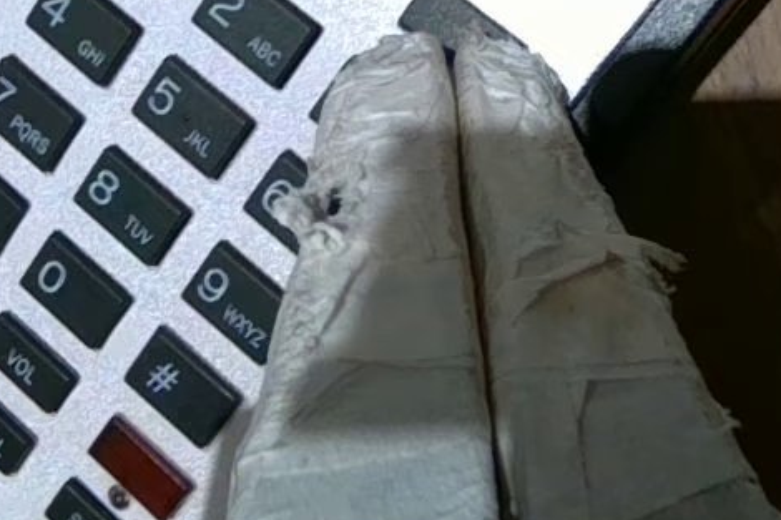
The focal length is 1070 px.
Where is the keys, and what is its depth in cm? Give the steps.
Pixel: (153, 115)
Endpoints: (150, 83), (236, 152)
Size in pixels = sqrt((236 - 150)**2 + (152 - 83)**2) = 110 px
Actual size ~ 1.5 cm
Distance from the camera = focal length * actual size / size in pixels = 1070 * 1.5 / 110 = 14.6 cm
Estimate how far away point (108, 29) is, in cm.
14.9
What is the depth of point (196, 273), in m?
0.146
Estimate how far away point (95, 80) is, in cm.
15.0
